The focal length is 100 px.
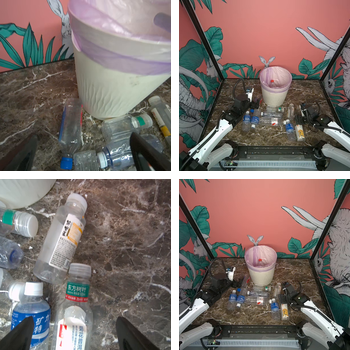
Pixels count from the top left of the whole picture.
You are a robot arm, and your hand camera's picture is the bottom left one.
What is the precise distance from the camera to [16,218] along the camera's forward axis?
6.30 inches

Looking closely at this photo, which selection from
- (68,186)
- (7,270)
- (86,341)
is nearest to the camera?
(86,341)

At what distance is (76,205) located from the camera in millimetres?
169

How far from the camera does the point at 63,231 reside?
152 millimetres

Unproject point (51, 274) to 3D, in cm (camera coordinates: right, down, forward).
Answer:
(-5.6, 1.6, 15.0)

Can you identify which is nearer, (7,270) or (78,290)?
(78,290)

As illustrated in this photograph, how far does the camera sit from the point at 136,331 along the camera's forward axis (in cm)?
7.6

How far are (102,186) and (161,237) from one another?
160 mm

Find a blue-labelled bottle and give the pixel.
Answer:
(33,312)

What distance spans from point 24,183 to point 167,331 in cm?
37.1

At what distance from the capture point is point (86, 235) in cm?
21.4

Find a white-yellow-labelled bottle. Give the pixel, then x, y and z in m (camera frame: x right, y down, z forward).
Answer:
(66, 241), at (-0.032, -0.035, 0.155)

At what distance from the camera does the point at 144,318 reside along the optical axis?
20.6cm

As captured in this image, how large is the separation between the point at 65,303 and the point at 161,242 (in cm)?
22.3

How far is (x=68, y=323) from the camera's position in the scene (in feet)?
0.458

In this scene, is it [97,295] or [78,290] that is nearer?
[78,290]

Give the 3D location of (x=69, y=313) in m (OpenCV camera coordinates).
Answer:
(-0.026, 0.070, 0.145)

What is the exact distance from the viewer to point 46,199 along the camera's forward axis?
21.5 centimetres

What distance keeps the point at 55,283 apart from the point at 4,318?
0.152m
